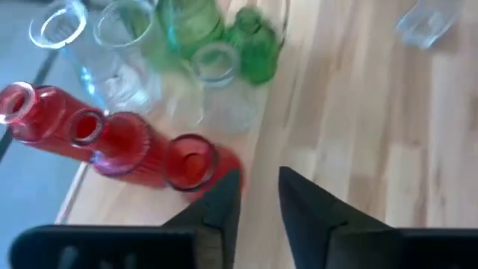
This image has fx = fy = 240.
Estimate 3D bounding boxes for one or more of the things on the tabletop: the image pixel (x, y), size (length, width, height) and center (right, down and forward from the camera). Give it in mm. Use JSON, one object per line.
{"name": "red glass bottle", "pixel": [125, 148], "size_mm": [52, 44, 170], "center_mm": [-88, 26, 245]}

